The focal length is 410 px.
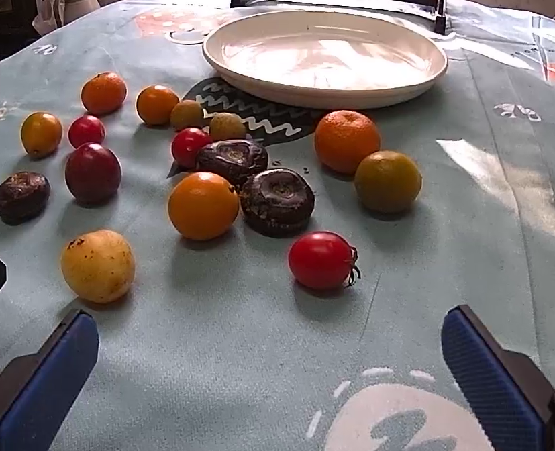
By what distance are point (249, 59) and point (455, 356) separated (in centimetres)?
39.3

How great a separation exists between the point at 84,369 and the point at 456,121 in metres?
0.337

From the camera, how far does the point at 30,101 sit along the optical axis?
0.388 meters

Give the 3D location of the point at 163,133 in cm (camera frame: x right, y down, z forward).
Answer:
(-9.5, -7.6, 32.8)

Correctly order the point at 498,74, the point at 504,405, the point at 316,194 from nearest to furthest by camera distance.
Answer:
the point at 504,405, the point at 316,194, the point at 498,74

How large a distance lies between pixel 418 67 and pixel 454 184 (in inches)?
8.14

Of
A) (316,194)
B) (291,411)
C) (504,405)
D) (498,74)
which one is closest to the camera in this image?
(504,405)

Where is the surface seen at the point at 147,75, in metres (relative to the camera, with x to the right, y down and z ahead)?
(-0.142, -0.162, 0.414)

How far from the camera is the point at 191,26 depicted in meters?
0.537

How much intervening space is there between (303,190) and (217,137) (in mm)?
93

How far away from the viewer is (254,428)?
0.471ft

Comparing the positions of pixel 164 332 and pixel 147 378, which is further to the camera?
pixel 164 332

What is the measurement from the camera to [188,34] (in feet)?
1.676

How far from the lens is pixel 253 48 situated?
44.9cm

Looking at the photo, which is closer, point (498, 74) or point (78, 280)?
point (78, 280)

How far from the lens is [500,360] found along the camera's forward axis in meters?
0.083

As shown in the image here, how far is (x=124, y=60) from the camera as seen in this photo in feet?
1.471

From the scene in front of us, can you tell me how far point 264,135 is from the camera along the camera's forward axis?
0.325 m

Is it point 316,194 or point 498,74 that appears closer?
point 316,194

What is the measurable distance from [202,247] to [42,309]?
9.7cm

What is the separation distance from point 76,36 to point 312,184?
469mm

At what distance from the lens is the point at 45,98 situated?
388 millimetres

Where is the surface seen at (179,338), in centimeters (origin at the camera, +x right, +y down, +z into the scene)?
(-4.5, 5.3, 18.2)
